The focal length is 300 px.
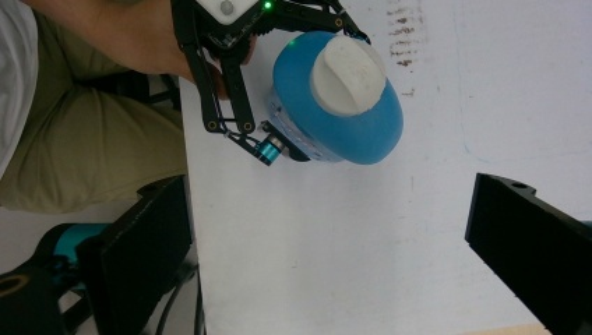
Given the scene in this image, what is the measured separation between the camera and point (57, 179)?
40.1cm

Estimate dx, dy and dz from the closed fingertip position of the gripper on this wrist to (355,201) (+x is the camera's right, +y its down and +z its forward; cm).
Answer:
(5.5, 3.1, 21.4)

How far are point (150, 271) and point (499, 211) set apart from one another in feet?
0.31

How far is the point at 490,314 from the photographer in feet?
1.13

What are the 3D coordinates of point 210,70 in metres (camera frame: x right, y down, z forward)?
(-0.059, -0.067, 0.210)

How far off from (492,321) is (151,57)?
0.43 metres

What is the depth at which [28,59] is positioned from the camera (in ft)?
1.20

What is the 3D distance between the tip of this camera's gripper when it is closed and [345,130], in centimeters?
4.9

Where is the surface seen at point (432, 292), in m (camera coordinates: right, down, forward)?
(0.153, 0.140, 0.338)

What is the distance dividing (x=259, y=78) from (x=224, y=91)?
101mm

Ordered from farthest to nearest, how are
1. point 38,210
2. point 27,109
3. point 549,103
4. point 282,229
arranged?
point 38,210, point 27,109, point 549,103, point 282,229

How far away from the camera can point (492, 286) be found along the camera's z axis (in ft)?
1.13

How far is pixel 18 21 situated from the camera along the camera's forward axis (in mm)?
354

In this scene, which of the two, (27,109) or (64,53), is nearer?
(27,109)

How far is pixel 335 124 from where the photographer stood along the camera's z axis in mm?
150

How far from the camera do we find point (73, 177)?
1.334ft

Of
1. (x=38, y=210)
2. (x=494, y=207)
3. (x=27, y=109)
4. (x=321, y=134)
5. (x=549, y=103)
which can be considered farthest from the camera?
(x=38, y=210)

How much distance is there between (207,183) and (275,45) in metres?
0.16

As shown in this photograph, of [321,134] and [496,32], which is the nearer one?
[321,134]

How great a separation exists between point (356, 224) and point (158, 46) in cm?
24.6

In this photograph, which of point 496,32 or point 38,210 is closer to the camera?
point 496,32

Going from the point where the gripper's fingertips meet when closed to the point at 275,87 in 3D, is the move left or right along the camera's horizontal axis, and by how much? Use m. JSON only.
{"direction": "left", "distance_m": 0.019}

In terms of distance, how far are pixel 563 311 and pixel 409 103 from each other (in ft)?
0.94

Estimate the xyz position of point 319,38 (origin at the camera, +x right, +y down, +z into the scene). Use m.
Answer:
(0.012, -0.066, 0.155)

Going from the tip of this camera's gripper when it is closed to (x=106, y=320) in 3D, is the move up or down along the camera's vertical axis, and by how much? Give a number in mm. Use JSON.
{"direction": "down", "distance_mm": 24}

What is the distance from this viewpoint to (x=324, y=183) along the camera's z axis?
323 mm

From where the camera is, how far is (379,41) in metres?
0.32
